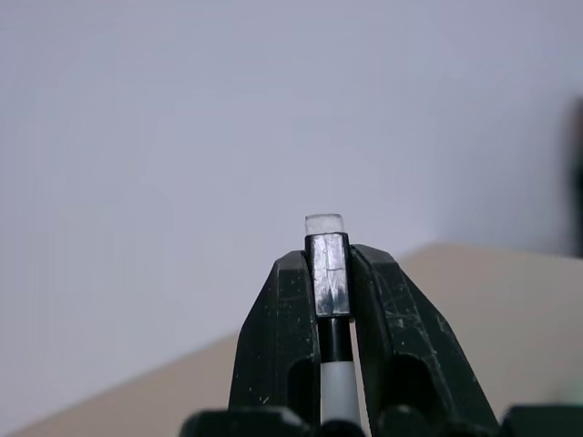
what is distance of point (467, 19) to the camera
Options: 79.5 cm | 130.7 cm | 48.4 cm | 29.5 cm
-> 79.5 cm
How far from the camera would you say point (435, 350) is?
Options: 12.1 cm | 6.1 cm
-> 6.1 cm
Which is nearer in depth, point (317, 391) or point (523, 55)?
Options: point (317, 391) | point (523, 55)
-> point (317, 391)
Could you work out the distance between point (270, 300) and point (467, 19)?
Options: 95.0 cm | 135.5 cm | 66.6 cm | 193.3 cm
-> 95.0 cm
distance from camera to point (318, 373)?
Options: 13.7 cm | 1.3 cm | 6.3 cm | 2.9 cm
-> 6.3 cm
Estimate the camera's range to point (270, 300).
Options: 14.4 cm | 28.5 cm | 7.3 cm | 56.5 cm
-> 7.3 cm
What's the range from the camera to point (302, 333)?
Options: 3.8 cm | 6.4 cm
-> 6.4 cm
